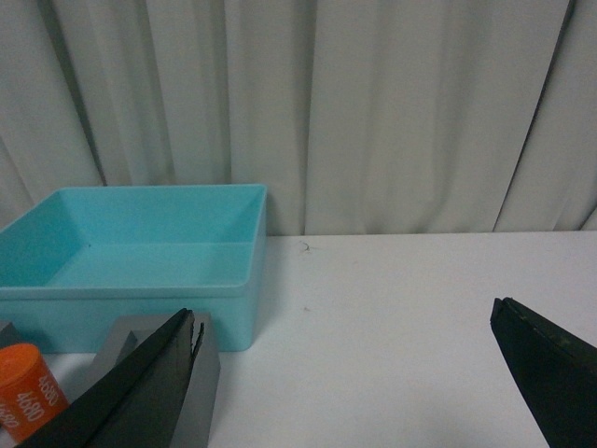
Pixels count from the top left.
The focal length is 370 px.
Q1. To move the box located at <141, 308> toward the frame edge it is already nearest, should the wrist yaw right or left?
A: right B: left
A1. A

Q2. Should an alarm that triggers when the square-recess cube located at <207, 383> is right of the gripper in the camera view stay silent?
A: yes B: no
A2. A

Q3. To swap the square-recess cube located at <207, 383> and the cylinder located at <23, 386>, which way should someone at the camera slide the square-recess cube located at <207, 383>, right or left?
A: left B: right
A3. A

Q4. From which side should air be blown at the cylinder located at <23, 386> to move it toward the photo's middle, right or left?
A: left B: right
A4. A

